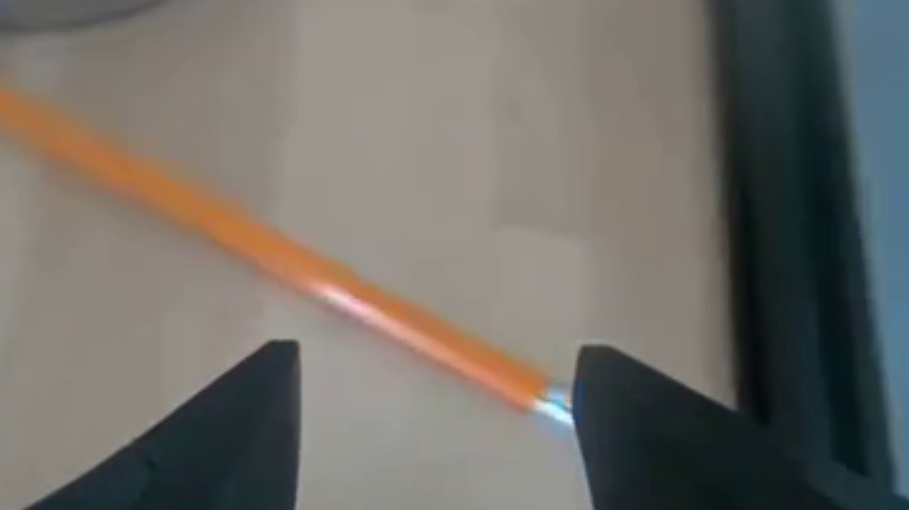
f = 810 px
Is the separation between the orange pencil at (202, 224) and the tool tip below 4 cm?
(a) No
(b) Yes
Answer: a
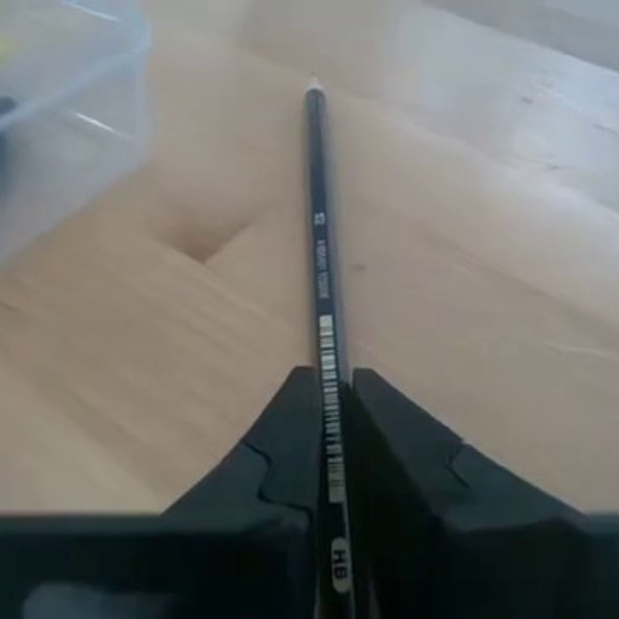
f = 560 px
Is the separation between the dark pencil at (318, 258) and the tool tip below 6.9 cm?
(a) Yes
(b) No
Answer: a
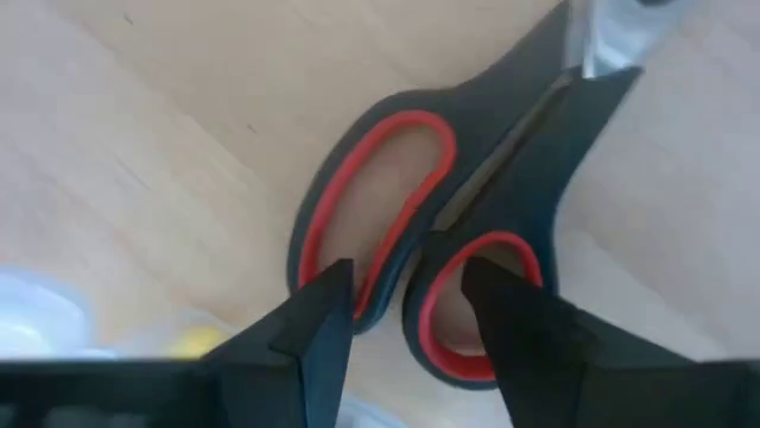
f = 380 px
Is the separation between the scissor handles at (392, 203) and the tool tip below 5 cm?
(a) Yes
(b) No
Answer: a
